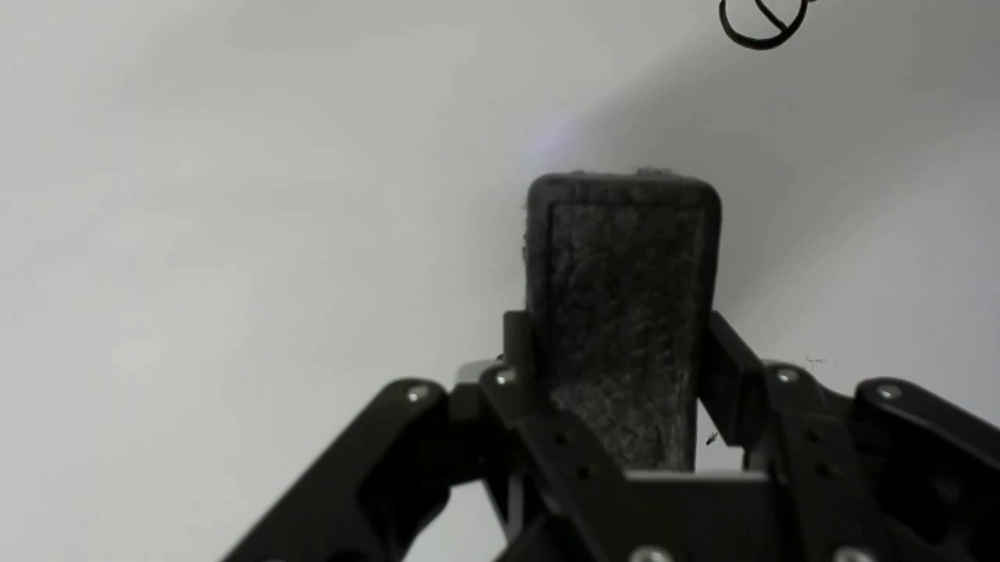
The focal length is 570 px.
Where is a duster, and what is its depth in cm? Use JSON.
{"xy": [624, 297], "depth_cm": 14.7}
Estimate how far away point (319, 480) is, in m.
0.092
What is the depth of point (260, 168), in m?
0.240
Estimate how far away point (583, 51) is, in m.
0.238
